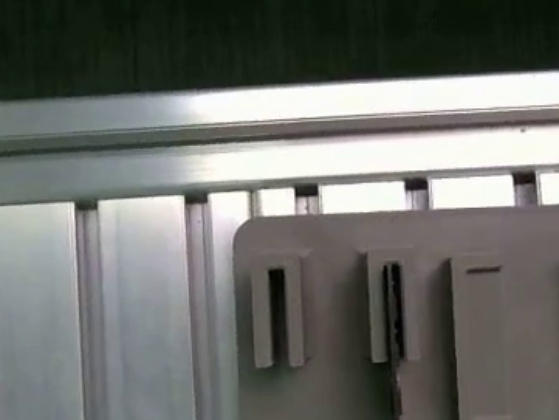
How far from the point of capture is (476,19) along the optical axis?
1.079 meters

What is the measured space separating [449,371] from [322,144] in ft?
0.300

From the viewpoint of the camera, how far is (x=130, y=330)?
219 millimetres

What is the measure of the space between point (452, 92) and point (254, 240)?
0.089m

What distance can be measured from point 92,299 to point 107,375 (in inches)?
1.08

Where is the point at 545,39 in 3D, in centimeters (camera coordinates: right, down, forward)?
(46.9, -30.0, 106.8)

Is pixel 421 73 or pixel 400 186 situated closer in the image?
pixel 400 186

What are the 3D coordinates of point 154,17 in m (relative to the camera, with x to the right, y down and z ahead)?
(-0.214, -0.330, 1.116)

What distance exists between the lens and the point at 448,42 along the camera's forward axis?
42.40 inches

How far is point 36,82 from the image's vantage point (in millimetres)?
1117

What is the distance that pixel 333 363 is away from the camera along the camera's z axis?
207 mm

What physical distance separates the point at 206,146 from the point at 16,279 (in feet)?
0.270

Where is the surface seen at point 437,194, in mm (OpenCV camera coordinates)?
(57, -5, 217)

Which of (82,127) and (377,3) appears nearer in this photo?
(82,127)

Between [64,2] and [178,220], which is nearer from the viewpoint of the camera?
[178,220]

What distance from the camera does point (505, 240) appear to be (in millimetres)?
208

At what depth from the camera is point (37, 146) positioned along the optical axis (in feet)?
0.776

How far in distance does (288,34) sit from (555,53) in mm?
468

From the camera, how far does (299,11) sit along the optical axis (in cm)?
110.0

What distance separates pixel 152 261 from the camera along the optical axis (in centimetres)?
22.2

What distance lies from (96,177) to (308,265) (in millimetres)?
82
